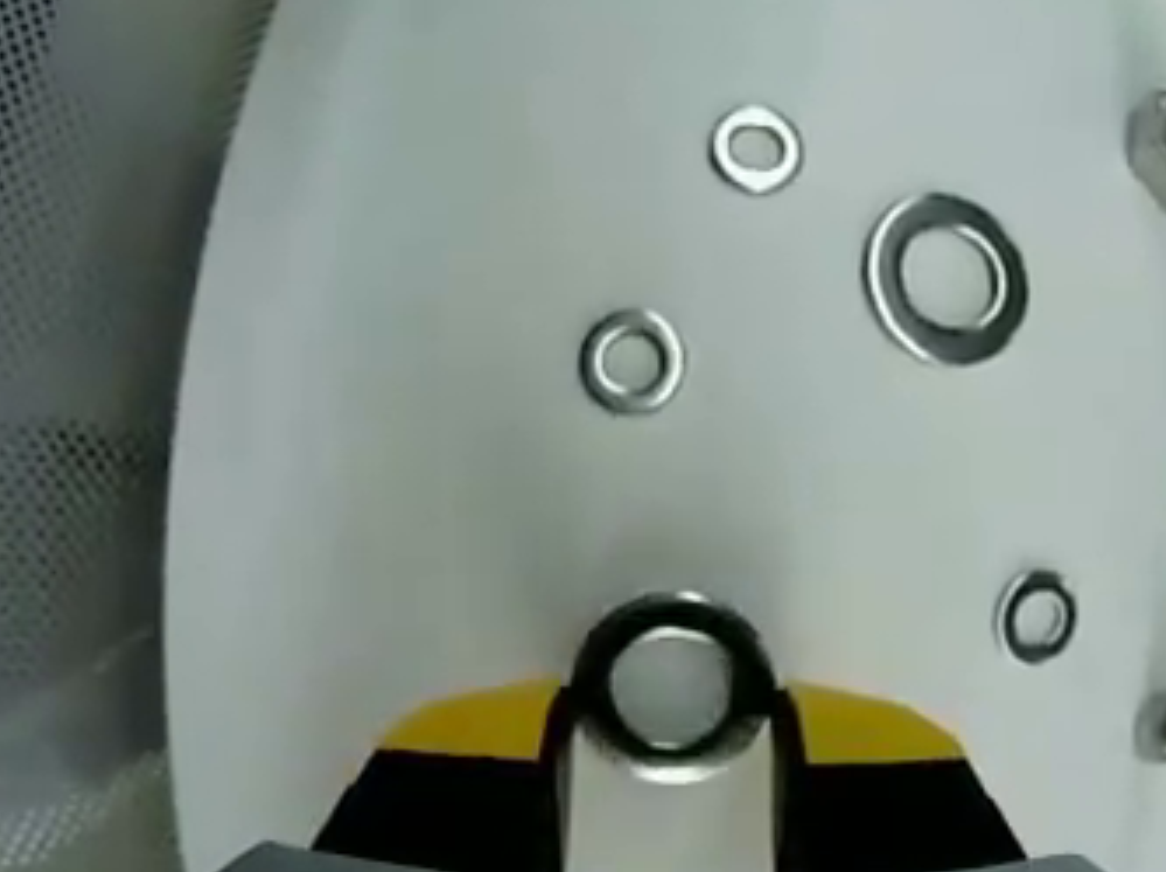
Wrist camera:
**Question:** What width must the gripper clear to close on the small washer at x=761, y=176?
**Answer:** Roughly 1.8 cm.

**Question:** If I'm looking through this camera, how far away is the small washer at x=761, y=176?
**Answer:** Roughly 14.7 cm.

